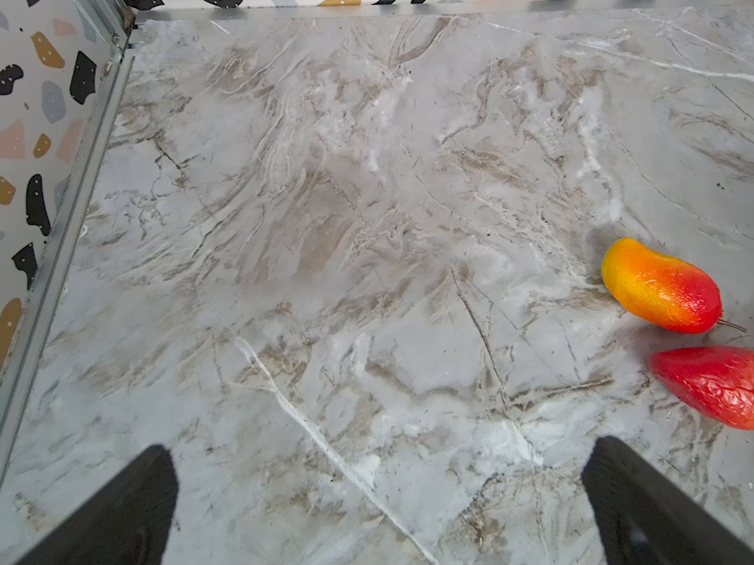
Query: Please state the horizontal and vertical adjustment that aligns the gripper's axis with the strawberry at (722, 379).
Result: Right 21.9 cm, down 11.3 cm
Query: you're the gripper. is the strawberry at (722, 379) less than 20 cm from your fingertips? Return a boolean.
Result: False
